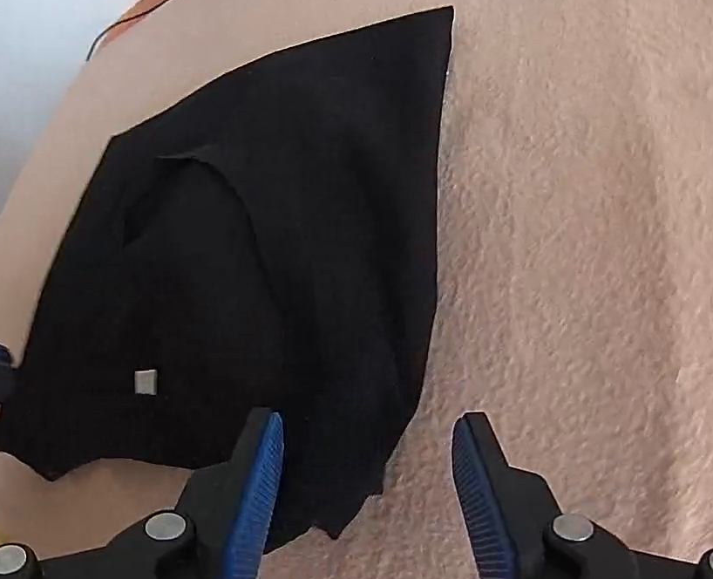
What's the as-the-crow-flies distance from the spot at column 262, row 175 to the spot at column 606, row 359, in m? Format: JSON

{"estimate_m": 0.128}

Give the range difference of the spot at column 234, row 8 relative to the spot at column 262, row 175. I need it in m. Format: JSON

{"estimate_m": 0.172}

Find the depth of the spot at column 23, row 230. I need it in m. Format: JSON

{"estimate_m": 0.384}

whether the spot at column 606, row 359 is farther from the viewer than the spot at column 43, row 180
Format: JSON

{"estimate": false}

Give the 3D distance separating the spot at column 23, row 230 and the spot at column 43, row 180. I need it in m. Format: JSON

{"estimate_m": 0.058}

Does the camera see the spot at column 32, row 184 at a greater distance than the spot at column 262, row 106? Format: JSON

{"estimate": true}

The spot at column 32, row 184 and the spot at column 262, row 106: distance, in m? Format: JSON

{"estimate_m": 0.354}

